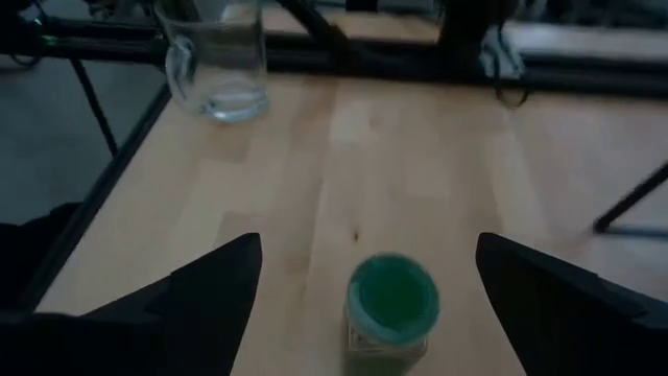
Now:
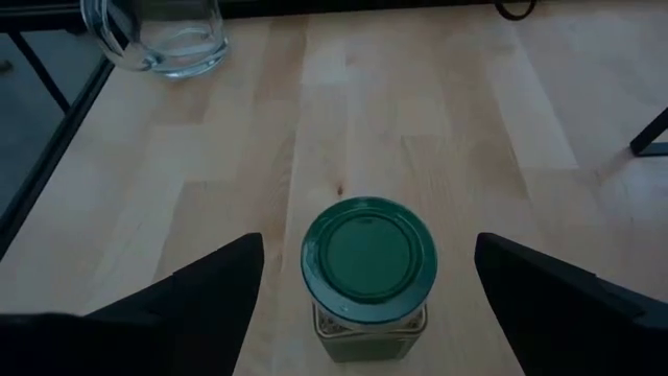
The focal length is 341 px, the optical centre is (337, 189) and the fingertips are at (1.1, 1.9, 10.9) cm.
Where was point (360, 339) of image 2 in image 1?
[378, 356]
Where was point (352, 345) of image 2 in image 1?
[371, 359]
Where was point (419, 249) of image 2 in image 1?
[427, 290]
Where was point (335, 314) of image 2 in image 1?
[365, 332]
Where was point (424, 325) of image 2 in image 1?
[424, 351]
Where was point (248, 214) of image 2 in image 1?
[280, 248]
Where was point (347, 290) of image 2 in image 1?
[374, 313]
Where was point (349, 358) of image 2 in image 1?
[358, 374]
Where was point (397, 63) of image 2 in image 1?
[410, 130]
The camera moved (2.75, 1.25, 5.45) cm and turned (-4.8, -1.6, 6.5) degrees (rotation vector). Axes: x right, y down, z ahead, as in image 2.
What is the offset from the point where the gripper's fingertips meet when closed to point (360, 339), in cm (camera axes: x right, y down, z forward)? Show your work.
In image 1: (378, 356)
Lens distortion: small
With the camera's turn undone = (378, 356) rotated by (4.8, 1.6, -6.5) degrees = (403, 317)
Shift in x = 403 - 360 = 43 px
Pixels from centre = 403 - 337 = 66 px
Depth = (focal length * move right - pixels from centre * move ahead) / shift = (341 * 2.75 - 66 * 5.45) / 43 = (937.75 - 359.7) / 43 = 578.05 / 43 = 13.4 cm
Right of the camera = (x - centre x) * depth / focal length = (360 - 337) * 13.4 / 341 = 0.9 cm
Down from the camera = (y - centre y) * depth / focal length = (339 - 189) * 13.4 / 341 = 5.9 cm
Offset = (right, down, depth) - fingertips = (0.9, 5.9, 13.4) - (1.1, 1.9, 10.9) = (-0.2, 4.0, 2.5) cm
If I closed now, would that point be between the fingertips? no
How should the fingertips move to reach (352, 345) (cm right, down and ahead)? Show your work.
In image 1: (371, 359)
Lens distortion: small
With the camera's turn undone = (371, 359) rotated by (4.8, 1.6, -6.5) degrees = (396, 320)
Shift in x = 396 - 352 = 44 px
Pixels from centre = 396 - 337 = 59 px
Depth = (focal length * move right - pixels from centre * move ahead) / shift = (341 * 2.75 - 59 * 5.45) / 44 = (937.75 - 321.55) / 44 = 616.2 / 44 = 14.0 cm
Right of the camera = (x - centre x) * depth / focal length = (352 - 337) * 14.0 / 341 = 0.6 cm
Down from the camera = (y - centre y) * depth / focal length = (345 - 189) * 14.0 / 341 = 6.4 cm
Offset = (right, down, depth) - fingertips = (0.6, 6.4, 14.0) - (1.1, 1.9, 10.9) = (-0.5, 4.5, 3.1) cm
If I closed now, would that point be between the fingertips? no
